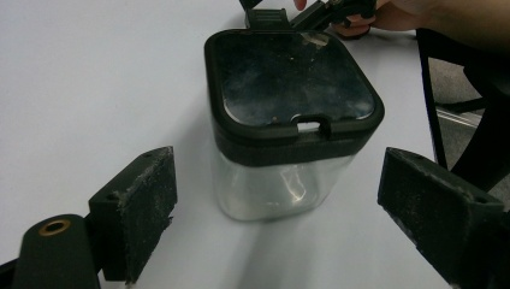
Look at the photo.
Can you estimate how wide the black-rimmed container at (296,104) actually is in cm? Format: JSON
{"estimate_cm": 7.3}
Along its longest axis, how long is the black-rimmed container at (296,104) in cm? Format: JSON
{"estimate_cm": 10.6}
